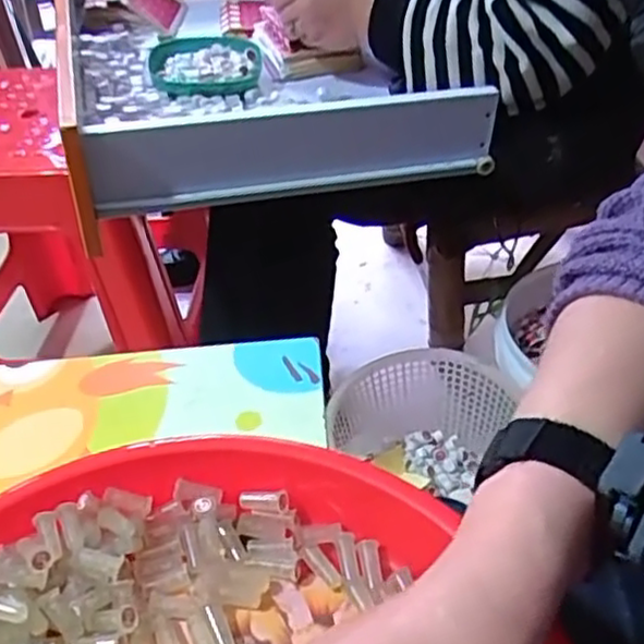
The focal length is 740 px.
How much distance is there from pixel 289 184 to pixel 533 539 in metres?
0.51

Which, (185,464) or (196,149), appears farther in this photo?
(196,149)

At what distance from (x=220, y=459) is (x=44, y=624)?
11.0 cm

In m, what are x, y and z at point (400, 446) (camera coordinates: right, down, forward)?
(0.101, 0.161, 0.961)

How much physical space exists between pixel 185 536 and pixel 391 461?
593 millimetres

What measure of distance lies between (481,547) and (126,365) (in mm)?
295

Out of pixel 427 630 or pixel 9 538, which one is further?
pixel 9 538

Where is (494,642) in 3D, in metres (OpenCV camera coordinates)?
(0.054, 0.100, 0.231)

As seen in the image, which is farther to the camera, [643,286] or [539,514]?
[643,286]

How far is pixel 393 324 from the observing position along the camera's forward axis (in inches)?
50.05

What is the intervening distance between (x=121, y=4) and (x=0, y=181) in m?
0.29

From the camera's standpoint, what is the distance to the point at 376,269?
1.33 meters

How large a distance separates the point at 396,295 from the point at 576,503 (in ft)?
3.46

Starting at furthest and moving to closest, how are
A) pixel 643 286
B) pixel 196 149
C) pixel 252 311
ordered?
pixel 252 311 → pixel 196 149 → pixel 643 286

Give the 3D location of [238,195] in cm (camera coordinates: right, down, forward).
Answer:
(-7.9, -11.9, 69.8)

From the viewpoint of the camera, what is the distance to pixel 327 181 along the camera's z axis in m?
0.72

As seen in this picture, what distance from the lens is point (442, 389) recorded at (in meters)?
0.94

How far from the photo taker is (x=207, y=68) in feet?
2.76

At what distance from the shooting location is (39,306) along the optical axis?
1.37 m

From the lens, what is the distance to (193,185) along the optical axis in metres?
0.68

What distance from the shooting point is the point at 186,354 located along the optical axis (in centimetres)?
48.5

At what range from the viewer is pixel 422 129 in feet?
2.32

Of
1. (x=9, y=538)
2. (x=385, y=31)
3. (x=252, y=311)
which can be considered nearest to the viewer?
(x=9, y=538)
